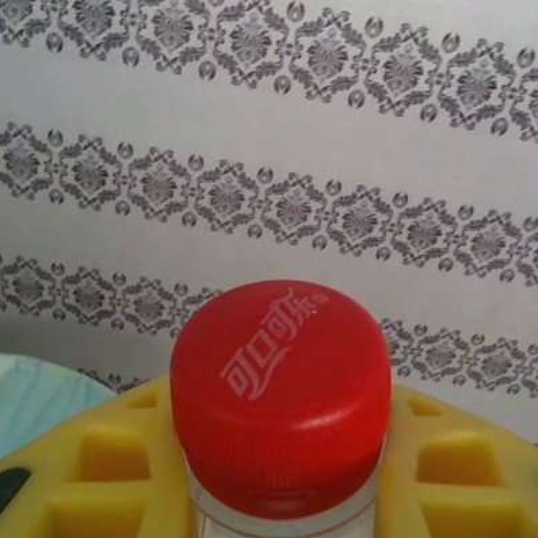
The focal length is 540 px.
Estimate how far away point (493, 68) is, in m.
0.410
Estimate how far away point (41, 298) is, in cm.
52.9
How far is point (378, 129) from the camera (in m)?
0.436
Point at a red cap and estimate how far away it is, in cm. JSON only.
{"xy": [281, 365], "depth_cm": 7.0}
